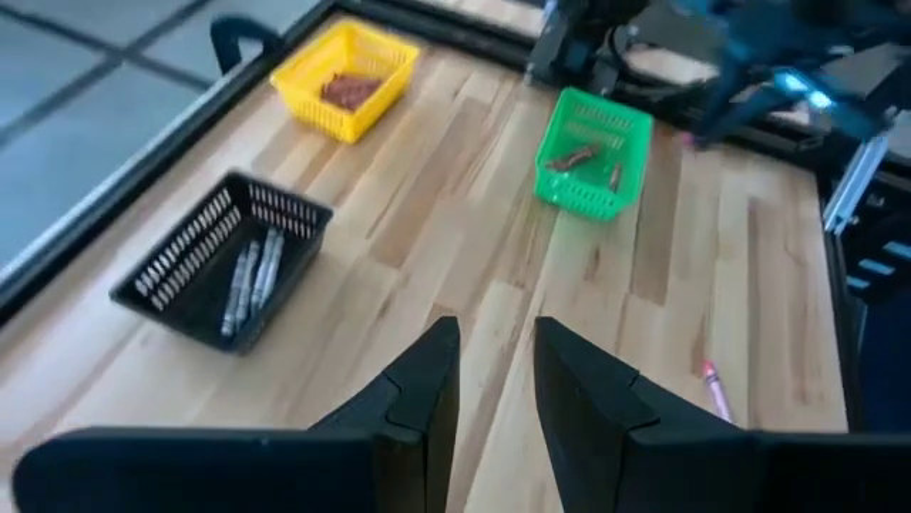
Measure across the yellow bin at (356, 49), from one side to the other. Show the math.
Physical span ≈ 12.4 cm
Opposite edges: (314, 40), (384, 110)
Apparent span = √((384 - 314)² + (110 - 40)²) = 99 px
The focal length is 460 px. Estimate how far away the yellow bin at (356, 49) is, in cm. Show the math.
Depth = focal length · physical span / apparent span = 460 · 12.4 / 99 = 57.6 cm
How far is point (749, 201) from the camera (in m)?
0.581
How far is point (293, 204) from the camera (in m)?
0.434
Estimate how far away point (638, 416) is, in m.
0.062
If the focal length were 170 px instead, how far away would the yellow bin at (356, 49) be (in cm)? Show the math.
Depth = focal length · physical span / apparent span = 170 · 12.4 / 99 = 21.3 cm
